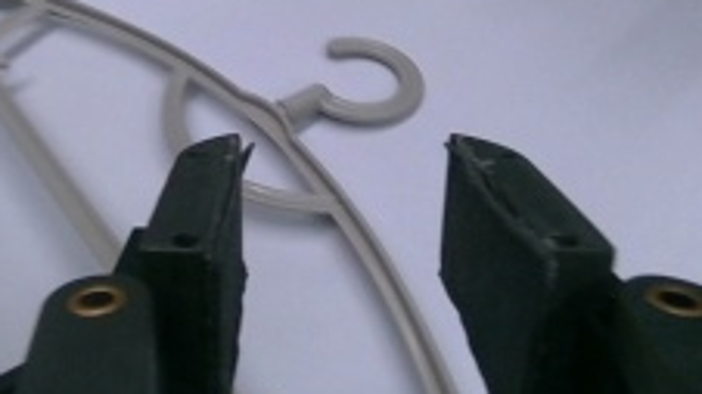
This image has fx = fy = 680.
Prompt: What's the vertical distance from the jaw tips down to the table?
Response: around 0.140 m

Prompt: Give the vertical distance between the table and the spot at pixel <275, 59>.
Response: around 0.000 m

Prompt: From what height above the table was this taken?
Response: around 0.228 m

